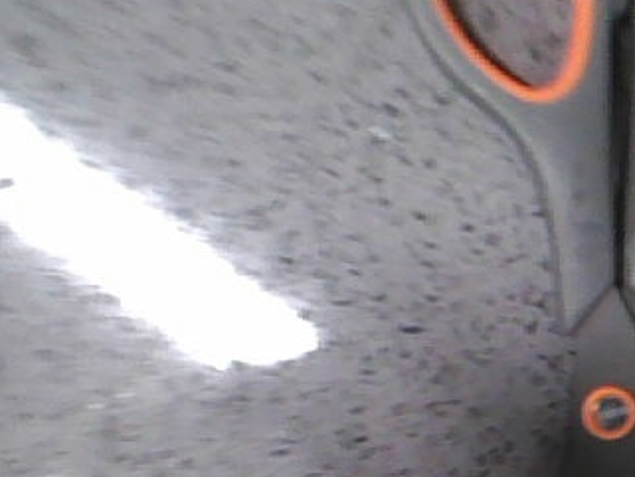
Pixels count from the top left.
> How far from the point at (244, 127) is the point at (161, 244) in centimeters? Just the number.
2.9
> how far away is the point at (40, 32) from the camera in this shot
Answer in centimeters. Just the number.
20.5
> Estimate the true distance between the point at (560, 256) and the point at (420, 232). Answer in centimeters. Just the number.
2.9
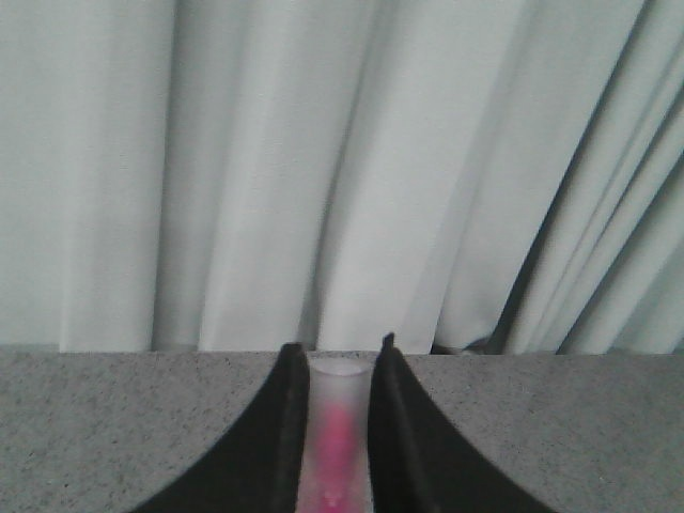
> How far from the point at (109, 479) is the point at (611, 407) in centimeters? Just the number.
48.2
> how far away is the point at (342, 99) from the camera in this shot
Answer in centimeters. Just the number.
41.0
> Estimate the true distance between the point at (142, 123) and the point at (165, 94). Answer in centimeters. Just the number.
2.4
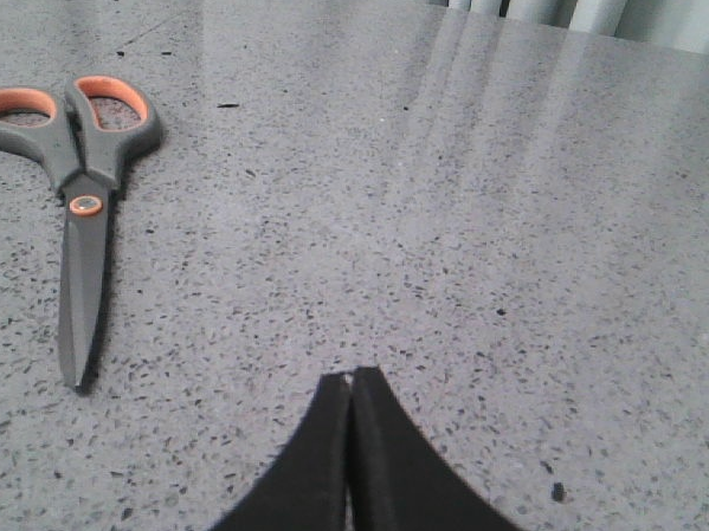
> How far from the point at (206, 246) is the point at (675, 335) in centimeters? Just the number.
17.4
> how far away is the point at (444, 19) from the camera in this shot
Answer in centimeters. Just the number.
50.6
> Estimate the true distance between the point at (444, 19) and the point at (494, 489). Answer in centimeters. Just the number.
44.8
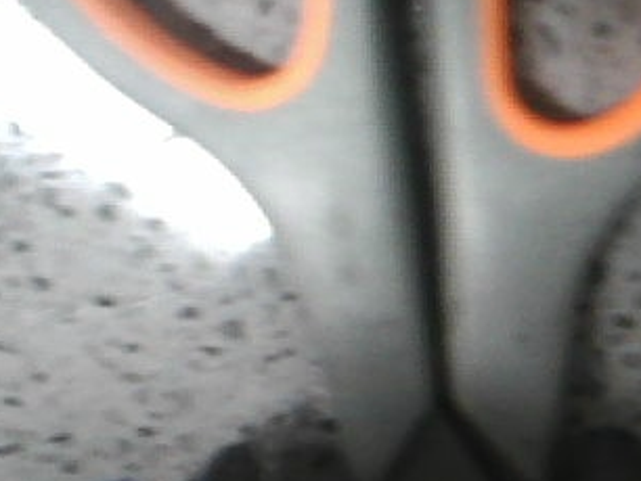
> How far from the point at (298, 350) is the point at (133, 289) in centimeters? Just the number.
2.0
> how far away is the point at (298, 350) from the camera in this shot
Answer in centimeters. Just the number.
12.2
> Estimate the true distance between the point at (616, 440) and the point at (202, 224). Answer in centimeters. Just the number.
5.3
